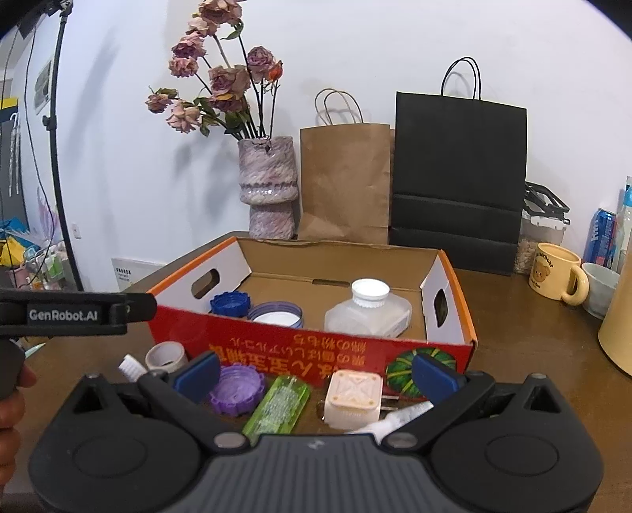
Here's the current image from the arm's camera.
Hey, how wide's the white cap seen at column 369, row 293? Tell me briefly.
0.040 m or so.

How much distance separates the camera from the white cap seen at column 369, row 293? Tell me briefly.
Approximately 0.311 m.

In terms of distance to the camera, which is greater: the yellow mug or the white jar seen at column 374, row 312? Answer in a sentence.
That's the yellow mug.

